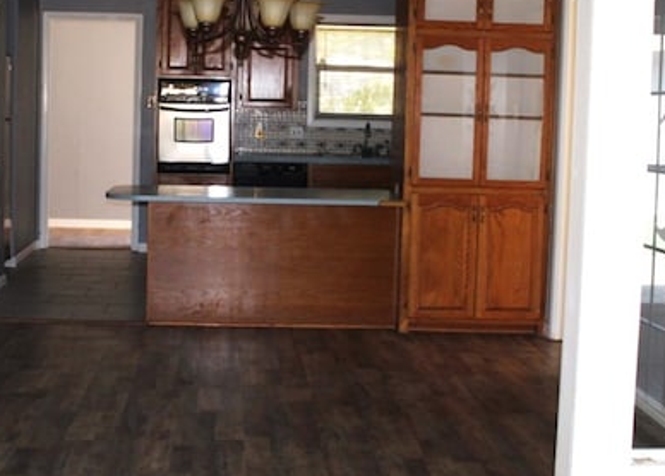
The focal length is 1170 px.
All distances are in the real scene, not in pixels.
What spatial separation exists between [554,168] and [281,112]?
3.36 meters

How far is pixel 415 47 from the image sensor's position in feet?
22.7

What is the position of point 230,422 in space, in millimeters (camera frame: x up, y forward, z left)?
(-785, 5015, 435)

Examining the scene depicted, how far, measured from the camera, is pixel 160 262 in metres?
7.09

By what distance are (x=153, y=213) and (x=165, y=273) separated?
14.7 inches

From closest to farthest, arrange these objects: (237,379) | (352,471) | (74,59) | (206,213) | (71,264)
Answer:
(352,471) → (237,379) → (206,213) → (71,264) → (74,59)

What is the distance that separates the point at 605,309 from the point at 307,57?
7090 mm

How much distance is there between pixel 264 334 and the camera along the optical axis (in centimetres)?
693

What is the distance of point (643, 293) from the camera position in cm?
308

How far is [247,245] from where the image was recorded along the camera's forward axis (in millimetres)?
7106

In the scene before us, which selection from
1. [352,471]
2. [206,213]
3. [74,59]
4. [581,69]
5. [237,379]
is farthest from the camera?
[74,59]

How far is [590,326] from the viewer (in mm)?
3022

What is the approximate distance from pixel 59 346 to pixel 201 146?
356 centimetres

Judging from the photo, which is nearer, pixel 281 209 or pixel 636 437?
pixel 636 437

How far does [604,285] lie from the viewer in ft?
9.85

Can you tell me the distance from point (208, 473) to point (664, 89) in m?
2.20

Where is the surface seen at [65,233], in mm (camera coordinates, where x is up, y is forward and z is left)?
(41, 11144, 2539)

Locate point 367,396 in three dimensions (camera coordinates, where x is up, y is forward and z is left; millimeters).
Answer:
(-743, 5532, -164)

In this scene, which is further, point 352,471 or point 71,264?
point 71,264

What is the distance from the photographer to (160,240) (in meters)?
7.07

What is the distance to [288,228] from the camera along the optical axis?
7109 millimetres

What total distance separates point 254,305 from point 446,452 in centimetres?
269

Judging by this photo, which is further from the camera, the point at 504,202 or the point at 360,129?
the point at 360,129
